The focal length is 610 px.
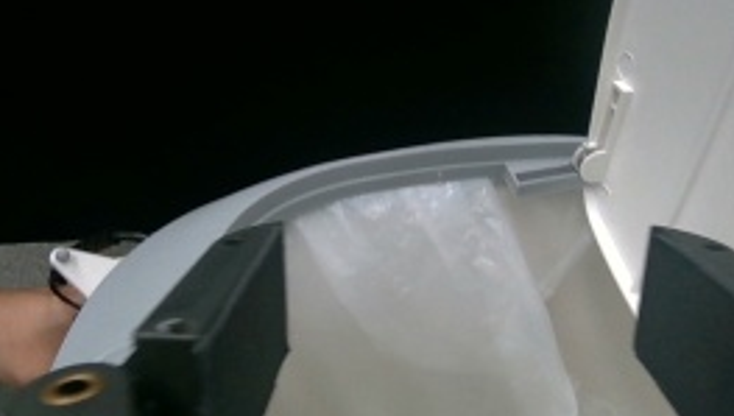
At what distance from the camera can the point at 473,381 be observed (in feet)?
0.718

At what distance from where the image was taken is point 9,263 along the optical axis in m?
1.344

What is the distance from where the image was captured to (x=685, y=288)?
0.300 feet

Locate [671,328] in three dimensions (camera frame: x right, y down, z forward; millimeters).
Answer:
(51, 20, 98)

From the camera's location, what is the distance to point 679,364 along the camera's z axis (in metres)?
0.094

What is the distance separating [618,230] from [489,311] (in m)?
0.052

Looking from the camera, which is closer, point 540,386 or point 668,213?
point 668,213

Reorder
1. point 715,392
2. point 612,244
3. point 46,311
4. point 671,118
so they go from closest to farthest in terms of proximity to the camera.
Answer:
point 715,392 → point 671,118 → point 612,244 → point 46,311

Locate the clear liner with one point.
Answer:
(439, 291)

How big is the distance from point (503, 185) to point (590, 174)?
0.030 metres

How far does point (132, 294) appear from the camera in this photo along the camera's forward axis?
0.167m

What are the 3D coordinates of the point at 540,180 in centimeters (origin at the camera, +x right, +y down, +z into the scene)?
(6.0, -1.0, 20.6)

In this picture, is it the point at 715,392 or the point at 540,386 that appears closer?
the point at 715,392

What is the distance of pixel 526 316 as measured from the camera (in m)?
0.214

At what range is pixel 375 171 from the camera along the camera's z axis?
20.9 centimetres

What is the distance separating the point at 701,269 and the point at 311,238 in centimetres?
13.8

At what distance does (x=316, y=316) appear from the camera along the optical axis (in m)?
0.214
